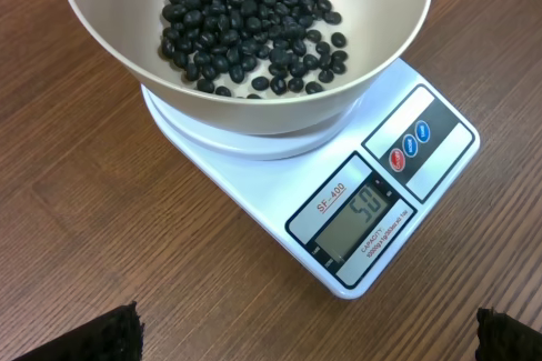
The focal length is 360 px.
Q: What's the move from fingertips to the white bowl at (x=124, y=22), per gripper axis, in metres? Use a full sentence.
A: I'd say 0.099 meters to the left, 0.074 meters up and 0.135 meters forward.
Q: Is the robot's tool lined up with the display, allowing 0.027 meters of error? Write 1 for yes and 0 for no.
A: 0
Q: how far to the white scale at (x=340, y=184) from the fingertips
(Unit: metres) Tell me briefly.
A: I'd put it at 0.136 meters.
